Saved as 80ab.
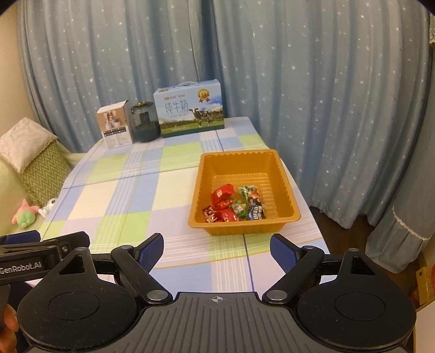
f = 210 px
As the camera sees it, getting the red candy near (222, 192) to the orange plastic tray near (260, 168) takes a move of 11 cm to the right, 7 cm up and 9 cm forward.
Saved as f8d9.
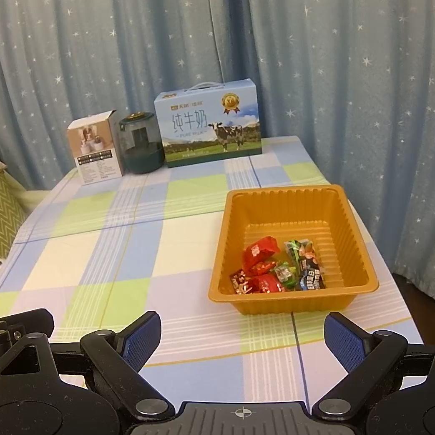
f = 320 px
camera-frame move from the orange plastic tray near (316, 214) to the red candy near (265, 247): 11 cm to the left, 6 cm down and 9 cm back
